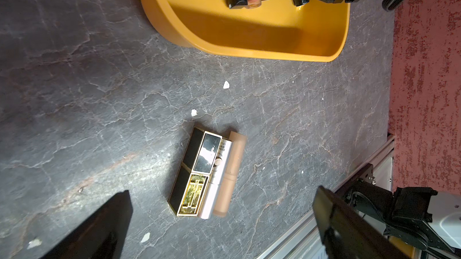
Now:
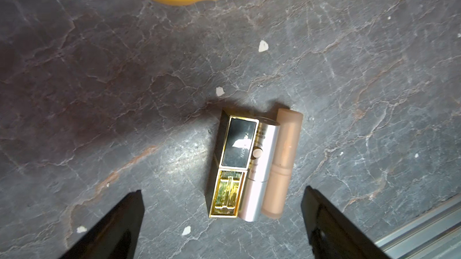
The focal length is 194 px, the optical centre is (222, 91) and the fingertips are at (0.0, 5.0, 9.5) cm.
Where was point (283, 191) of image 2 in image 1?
[229, 194]
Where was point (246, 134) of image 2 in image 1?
[213, 146]
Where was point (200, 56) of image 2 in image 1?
[185, 84]
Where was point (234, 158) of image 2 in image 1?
[202, 165]
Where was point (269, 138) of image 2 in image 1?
[226, 151]
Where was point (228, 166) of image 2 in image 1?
[198, 171]
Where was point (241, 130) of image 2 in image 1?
[210, 143]
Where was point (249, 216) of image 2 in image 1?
[205, 216]
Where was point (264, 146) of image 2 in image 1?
[223, 156]
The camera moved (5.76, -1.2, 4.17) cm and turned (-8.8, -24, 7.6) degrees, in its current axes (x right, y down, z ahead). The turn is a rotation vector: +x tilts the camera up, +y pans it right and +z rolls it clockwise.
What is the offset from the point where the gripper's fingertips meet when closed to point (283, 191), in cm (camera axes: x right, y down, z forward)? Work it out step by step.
Same point in image 1: (229, 194)
Lens distortion: small
Corrected for the turn = (229, 194) rotated by (8.8, 24, -7.6) degrees = (326, 161)
Disparity in x = 326 - 283 = 43 px
Pixels from centre = 326 - 222 = 104 px
Depth = (focal length * move right - pixels from centre * move ahead) / disparity = (194 * 5.76 - 104 * 4.17) / 43 = (1117.44 - 433.68) / 43 = 683.76 / 43 = 15.9 cm
Right of the camera: about 5.0 cm
Down from the camera: about 7.8 cm
From the fingertips = (right, down, depth) - fingertips = (5.0, 7.8, 15.9) - (0.0, 5.0, 9.5) = (5.0, 2.8, 6.4) cm
Would the fingertips close on that exact spot? no
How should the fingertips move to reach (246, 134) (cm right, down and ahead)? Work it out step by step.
Same point in image 1: (213, 146)
Lens distortion: small
Corrected for the turn = (213, 146) rotated by (8.8, 24, -7.6) degrees = (303, 113)
Disparity in x = 303 - 246 = 57 px
Pixels from centre = 303 - 222 = 81 px
Depth = (focal length * move right - pixels from centre * move ahead) / disparity = (194 * 5.76 - 81 * 4.17) / 57 = (1117.44 - 337.77) / 57 = 779.67 / 57 = 13.7 cm
Right of the camera = (x - centre x) * depth / focal length = (246 - 222) * 13.7 / 194 = 1.7 cm
Down from the camera = (y - centre y) * depth / focal length = (134 - 91) * 13.7 / 194 = 3.0 cm
From the fingertips = (right, down, depth) - fingertips = (1.7, 3.0, 13.7) - (0.0, 5.0, 9.5) = (1.7, -2.0, 4.2) cm
Would the fingertips close on that exact spot? no
